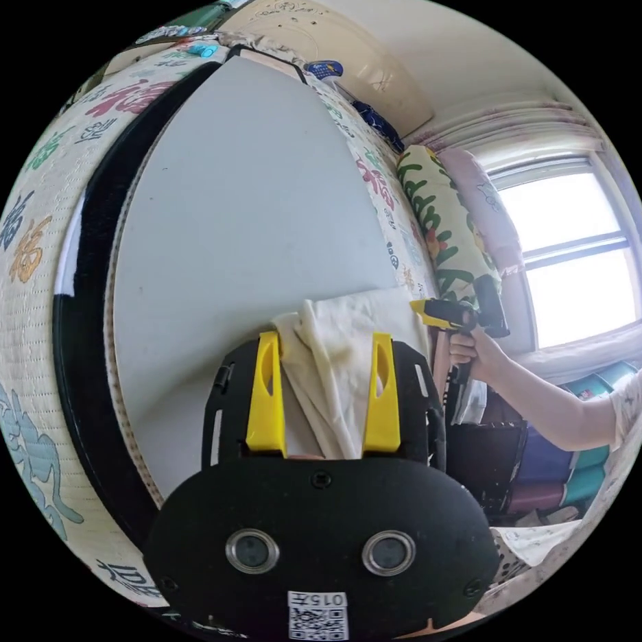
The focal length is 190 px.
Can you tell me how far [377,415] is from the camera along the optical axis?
6.8 centimetres

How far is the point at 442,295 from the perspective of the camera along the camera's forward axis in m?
0.75

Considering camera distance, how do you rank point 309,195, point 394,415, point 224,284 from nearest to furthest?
point 394,415
point 224,284
point 309,195

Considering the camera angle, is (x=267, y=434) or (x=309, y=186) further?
(x=309, y=186)

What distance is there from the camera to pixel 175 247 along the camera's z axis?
0.416ft

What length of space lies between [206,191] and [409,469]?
25.1 cm

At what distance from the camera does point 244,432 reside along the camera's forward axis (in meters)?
0.06

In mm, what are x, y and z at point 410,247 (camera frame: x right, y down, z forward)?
(290, -240, 568)

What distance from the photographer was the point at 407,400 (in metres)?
0.07

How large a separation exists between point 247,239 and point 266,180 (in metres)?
0.10

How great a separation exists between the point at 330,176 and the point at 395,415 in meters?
0.40

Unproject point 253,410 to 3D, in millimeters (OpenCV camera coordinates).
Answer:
(-28, 36, 71)

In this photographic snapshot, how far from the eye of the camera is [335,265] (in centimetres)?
26.1

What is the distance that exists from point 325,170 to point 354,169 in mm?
165

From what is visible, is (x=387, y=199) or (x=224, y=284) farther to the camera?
(x=387, y=199)

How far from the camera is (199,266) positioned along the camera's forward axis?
14.0 centimetres

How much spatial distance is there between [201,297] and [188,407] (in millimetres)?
84

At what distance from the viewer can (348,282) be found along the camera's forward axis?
27.4cm

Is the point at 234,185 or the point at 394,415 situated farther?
the point at 234,185

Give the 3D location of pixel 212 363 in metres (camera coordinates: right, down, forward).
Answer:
(-0.084, 0.032, 0.134)

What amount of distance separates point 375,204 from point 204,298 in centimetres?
47.1

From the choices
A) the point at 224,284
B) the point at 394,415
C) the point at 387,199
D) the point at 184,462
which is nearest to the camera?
the point at 394,415

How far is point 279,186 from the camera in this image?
0.22 meters
